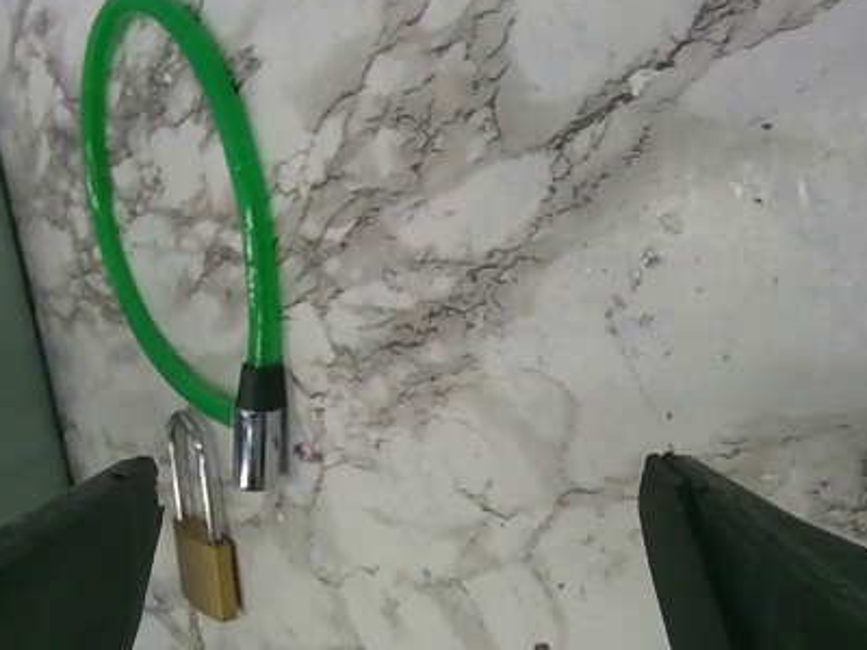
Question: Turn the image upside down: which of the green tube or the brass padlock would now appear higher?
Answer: The brass padlock.

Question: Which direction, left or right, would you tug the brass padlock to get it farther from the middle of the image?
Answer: Left.

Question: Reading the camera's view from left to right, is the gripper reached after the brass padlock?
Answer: Yes.

